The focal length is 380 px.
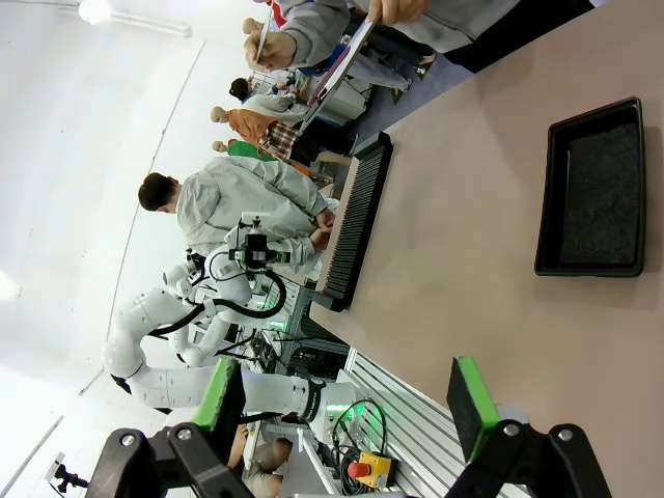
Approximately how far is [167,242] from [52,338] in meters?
2.304

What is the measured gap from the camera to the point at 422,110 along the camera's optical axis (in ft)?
2.754

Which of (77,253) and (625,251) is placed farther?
(77,253)

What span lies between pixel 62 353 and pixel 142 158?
303.9cm

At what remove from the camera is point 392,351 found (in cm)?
67.2

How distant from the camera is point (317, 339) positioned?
2176 mm

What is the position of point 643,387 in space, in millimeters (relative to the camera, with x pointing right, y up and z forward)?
(270, -113, 229)

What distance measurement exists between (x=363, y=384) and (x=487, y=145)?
74.7cm

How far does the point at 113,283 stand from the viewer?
178.83 inches

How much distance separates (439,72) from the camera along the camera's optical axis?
2.599 m

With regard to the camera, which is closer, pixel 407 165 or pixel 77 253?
pixel 407 165

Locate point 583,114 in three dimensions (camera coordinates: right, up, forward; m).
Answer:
(0.287, 0.164, 0.339)

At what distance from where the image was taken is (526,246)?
0.431m

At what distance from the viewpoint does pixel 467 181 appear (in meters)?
0.594

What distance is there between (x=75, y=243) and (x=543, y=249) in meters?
5.418

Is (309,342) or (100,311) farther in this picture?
(100,311)

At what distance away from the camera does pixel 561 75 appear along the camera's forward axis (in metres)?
0.414

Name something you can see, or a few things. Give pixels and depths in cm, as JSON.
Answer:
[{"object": "shallow black tray", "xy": [591, 192], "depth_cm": 33.4}, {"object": "rack", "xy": [352, 223], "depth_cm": 102.0}]
